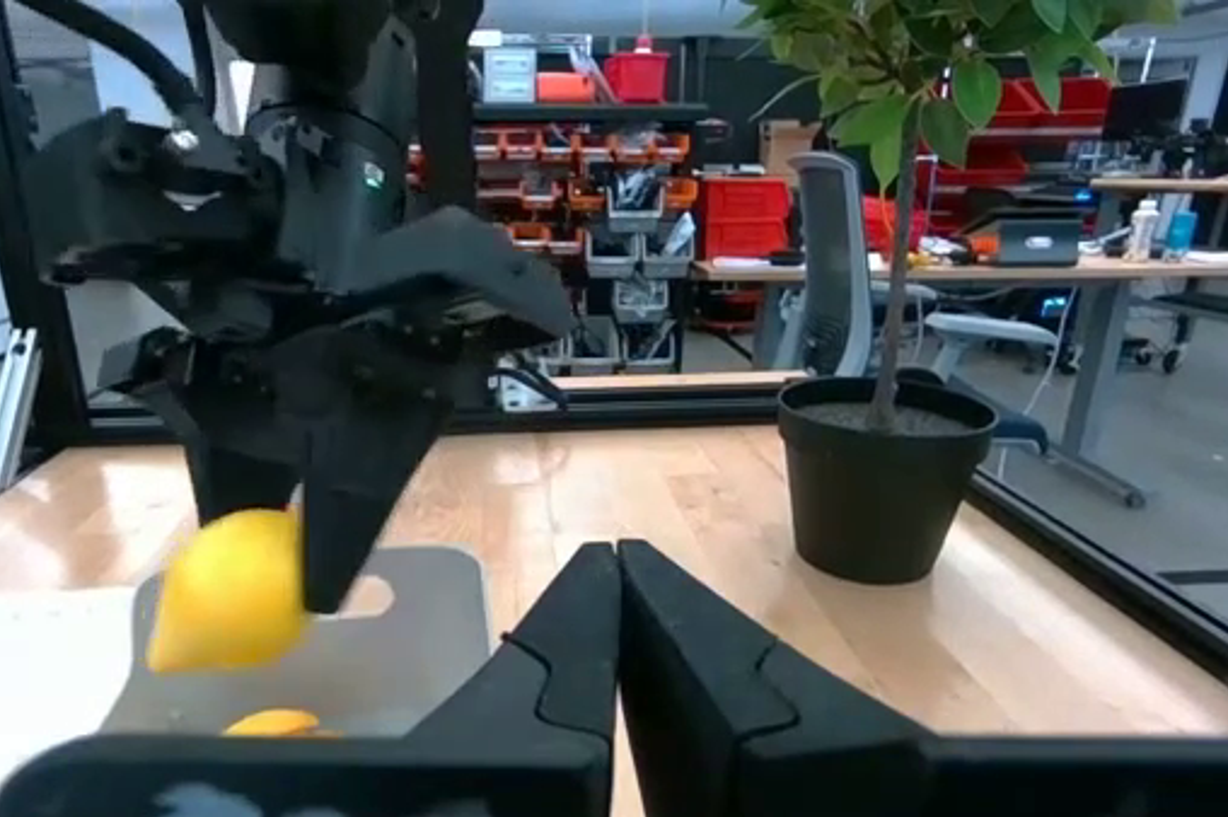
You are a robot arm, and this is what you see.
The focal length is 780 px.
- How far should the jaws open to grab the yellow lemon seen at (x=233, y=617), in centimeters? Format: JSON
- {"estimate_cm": 4.0}
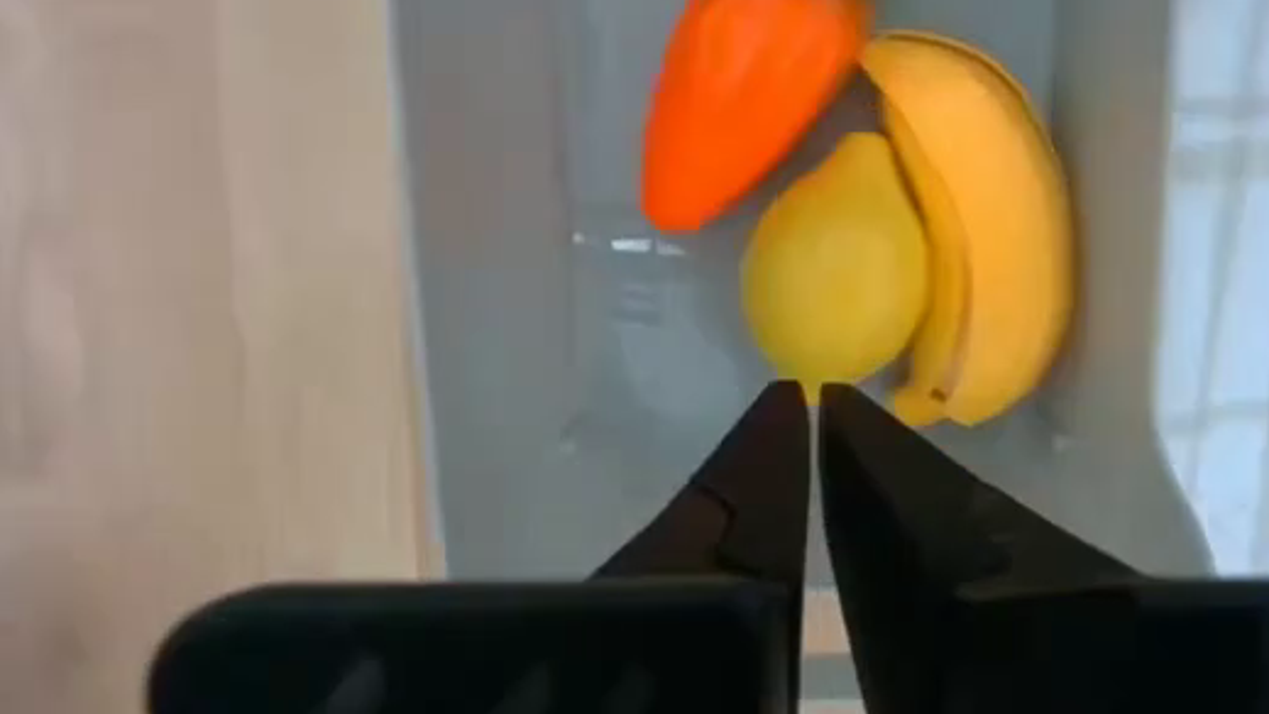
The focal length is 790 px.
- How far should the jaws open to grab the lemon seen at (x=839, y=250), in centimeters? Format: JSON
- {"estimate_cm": 4.5}
